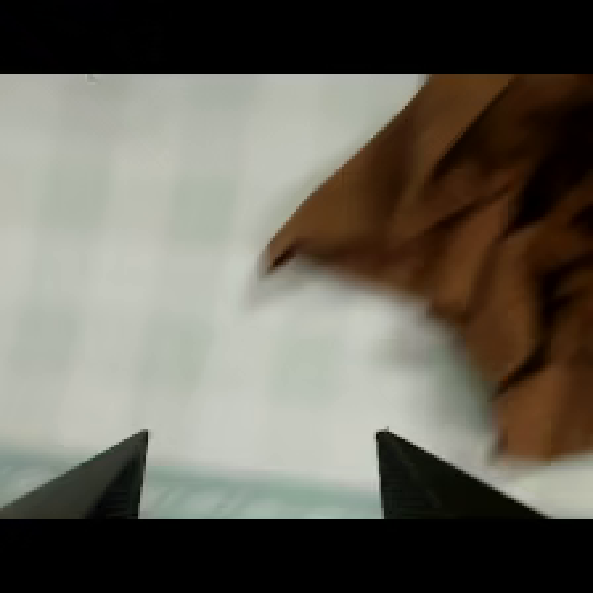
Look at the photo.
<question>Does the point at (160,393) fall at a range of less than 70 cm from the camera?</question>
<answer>yep</answer>
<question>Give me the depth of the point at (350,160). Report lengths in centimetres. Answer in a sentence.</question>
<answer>The point at (350,160) sits 36.0 cm from the camera.</answer>
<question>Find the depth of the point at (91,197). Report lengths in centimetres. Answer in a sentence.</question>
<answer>The point at (91,197) lies at roughly 37.4 cm from the camera.</answer>
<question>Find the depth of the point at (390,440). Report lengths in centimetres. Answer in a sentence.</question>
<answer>The point at (390,440) lies at roughly 18.6 cm from the camera.</answer>
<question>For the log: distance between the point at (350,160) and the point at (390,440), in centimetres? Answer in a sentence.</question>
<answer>The real-world distance between the point at (350,160) and the point at (390,440) is approximately 22.1 cm.</answer>
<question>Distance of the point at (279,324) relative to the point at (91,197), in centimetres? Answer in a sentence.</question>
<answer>Measured point to point, the point at (91,197) and the point at (279,324) are 14.0 cm apart.</answer>
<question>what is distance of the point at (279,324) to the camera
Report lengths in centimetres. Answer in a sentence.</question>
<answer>Measured from the camera, the point at (279,324) is 36.2 cm away.</answer>
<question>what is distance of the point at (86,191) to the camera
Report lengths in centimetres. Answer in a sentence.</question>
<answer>The camera depth at the point at (86,191) is 37.5 cm.</answer>
